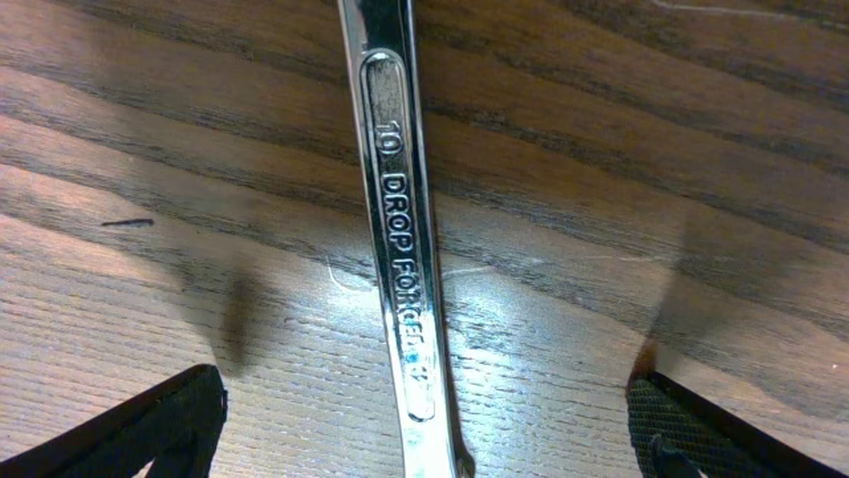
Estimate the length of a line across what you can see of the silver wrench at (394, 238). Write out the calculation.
True size ≈ 1.1 cm
Endpoints: (373, 241), (433, 234)
Size in the image = √((433 − 373)² + (241 − 234)²) = 60 px
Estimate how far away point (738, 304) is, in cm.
8.4
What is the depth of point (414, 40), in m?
0.06
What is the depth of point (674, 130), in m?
0.07
